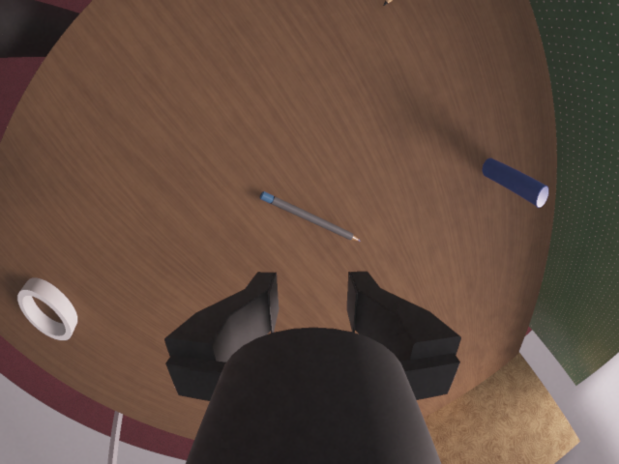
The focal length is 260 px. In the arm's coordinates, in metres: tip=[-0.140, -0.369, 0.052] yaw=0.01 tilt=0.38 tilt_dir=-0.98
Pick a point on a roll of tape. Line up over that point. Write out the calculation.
Roll of tape: at (52, 300)
Going straight down, the gripper lands at: (287, 211)
Offset right in the picture ≈ -0.300 m
Offset up in the picture ≈ -0.069 m
Picture right, in the arm's axes = (cos(yaw), sin(yaw)) = (cos(0.01), sin(0.01)) = (1.000, 0.010)
Picture up, in the arm's axes = (-sin(yaw), cos(yaw)) = (-0.010, 1.000)
Move = offset right × picture right + offset up × picture up = -0.300 × (1.000, 0.010) + (-0.069) × (-0.010, 1.000) = (-0.299, -0.072) m
New position = tip + move = (-0.140, -0.369) + (-0.299, -0.072) = (-0.439, -0.441) m
Distance to move = √((-0.299)² + (-0.072)²) = 0.308 m
Already lined up (within 0.02 m)? 0.308 ≥ 0.02, so no
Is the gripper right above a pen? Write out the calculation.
Pen: at (307, 216)
Going straight down, the gripper lands at: (287, 211)
Offset right in the picture ≈ 0.016 m
Offset up in the picture ≈ -0.006 m
Picture right, in the arm's axes = (cos(yaw), sin(yaw)) = (cos(0.01), sin(0.01)) = (1.000, 0.010)
Picture up, in the arm's axes = (-sin(yaw), cos(yaw)) = (-0.010, 1.000)
Move = offset right × picture right + offset up × picture up = 0.016 × (1.000, 0.010) + (-0.006) × (-0.010, 1.000) = (0.016, -0.006) m
New position = tip + move = (-0.140, -0.369) + (0.016, -0.006) = (-0.124, -0.375) m
Distance to move = √(0.016² + (-0.006)²) = 0.017 m
Lined up (within 0.02 m)? 0.017 < 0.02, so yes
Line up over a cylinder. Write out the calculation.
Cylinder: at (515, 182)
Going straight down, the gripper lands at: (287, 211)
Offset right in the picture ≈ 0.224 m
Offset up in the picture ≈ 0.036 m
Picture right, in the arm's axes = (cos(yaw), sin(yaw)) = (cos(0.01), sin(0.01)) = (1.000, 0.010)
Picture up, in the arm's axes = (-sin(yaw), cos(yaw)) = (-0.010, 1.000)
Move = offset right × picture right + offset up × picture up = 0.224 × (1.000, 0.010) + 0.036 × (-0.010, 1.000) = (0.224, 0.038) m
New position = tip + move = (-0.140, -0.369) + (0.224, 0.038) = (0.084, -0.331) m
Distance to move = √(0.224² + 0.038²) = 0.227 m
Already lined up (within 0.02 m)? 0.227 ≥ 0.02, so no
